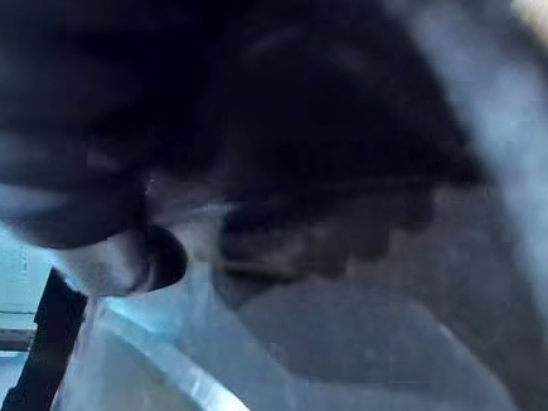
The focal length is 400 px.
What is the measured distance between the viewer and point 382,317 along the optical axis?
0.098 m

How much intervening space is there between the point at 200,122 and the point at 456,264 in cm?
6.9

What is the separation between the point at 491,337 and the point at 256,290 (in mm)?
60

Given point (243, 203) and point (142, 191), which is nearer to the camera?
point (142, 191)

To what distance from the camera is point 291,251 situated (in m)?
0.107

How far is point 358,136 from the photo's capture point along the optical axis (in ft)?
0.311

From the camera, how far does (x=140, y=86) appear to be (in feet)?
0.197

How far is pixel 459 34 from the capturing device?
0.293 feet

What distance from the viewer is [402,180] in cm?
9.9

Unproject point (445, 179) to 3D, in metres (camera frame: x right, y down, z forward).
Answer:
(0.043, -0.006, 0.099)

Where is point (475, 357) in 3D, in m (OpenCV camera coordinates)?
(0.045, 0.034, 0.087)

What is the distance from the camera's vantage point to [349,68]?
0.282 feet

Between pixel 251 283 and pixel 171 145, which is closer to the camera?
pixel 171 145

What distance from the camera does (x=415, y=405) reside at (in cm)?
8.7

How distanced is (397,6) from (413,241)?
0.174 feet

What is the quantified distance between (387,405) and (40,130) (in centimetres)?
8.7

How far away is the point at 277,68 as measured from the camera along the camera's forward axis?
8.2 centimetres

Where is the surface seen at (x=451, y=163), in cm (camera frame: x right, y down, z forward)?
(4.5, -1.1, 9.9)

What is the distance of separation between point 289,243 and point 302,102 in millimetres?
38

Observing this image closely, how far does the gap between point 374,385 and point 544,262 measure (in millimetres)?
52
